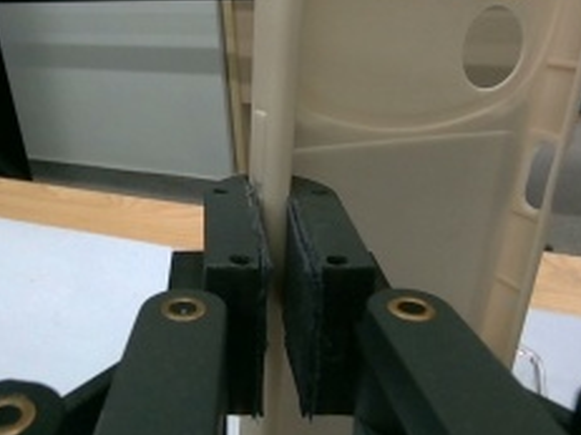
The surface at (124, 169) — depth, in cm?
172.7 cm
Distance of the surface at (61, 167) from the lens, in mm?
1785 mm
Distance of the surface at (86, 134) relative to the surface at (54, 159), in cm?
19.1 cm
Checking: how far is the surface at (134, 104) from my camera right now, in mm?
1581 mm
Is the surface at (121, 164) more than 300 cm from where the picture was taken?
No
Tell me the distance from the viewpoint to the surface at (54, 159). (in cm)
177.9 cm
